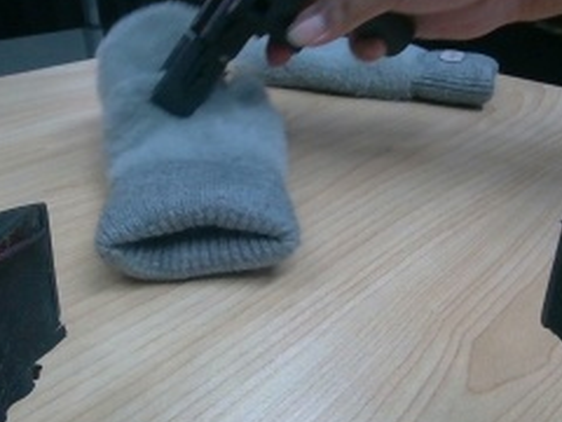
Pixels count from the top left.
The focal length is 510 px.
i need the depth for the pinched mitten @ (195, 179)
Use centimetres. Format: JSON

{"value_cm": 21.7}

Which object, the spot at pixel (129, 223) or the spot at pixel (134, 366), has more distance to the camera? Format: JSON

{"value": "spot at pixel (129, 223)"}

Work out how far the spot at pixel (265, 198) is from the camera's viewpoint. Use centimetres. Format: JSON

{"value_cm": 21.5}

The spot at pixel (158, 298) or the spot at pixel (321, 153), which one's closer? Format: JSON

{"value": "spot at pixel (158, 298)"}

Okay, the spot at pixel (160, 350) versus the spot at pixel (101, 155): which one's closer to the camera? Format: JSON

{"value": "spot at pixel (160, 350)"}

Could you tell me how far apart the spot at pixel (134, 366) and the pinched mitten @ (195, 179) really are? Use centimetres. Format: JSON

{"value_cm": 8.3}

